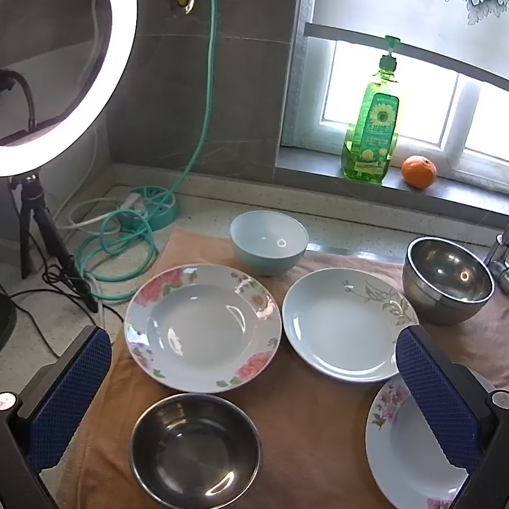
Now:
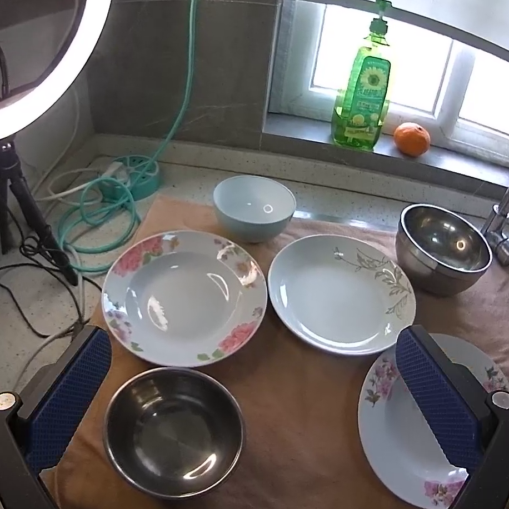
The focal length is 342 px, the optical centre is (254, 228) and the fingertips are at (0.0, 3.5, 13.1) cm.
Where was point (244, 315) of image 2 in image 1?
[260, 345]
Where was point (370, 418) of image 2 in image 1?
[377, 440]
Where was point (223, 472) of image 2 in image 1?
[240, 489]
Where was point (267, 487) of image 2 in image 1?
[281, 503]
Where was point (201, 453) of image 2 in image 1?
[220, 472]
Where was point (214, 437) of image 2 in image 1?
[232, 458]
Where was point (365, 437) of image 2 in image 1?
[372, 458]
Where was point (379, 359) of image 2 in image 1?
[386, 385]
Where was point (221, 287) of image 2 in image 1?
[239, 319]
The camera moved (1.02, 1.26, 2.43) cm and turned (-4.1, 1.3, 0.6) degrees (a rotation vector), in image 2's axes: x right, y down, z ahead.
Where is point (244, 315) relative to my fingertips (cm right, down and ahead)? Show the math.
In image 1: (260, 345)
Lens distortion: small
With the camera's turn undone = (260, 345) rotated by (4.1, -1.3, -0.6) degrees = (253, 318)
Disparity in x = 253 - 244 = 9 px, too small to triangulate
Depth: about 35.1 cm
Right of the camera: about -1.1 cm
Down from the camera: about 9.2 cm
Offset = (right, down, depth) - fingertips = (-1.1, 9.2, 35.1) - (0.0, 3.5, 13.1) = (-1.1, 5.7, 22.0) cm
Between the fingers? no
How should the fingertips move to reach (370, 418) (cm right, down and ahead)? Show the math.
In image 1: (377, 440)
Lens distortion: too large to triangulate
Depth: about 26.6 cm
Right of the camera: about 10.7 cm
Down from the camera: about 17.5 cm
Offset = (right, down, depth) - fingertips = (10.7, 17.5, 26.6) - (0.0, 3.5, 13.1) = (10.7, 14.0, 13.5) cm
Between the fingers? no
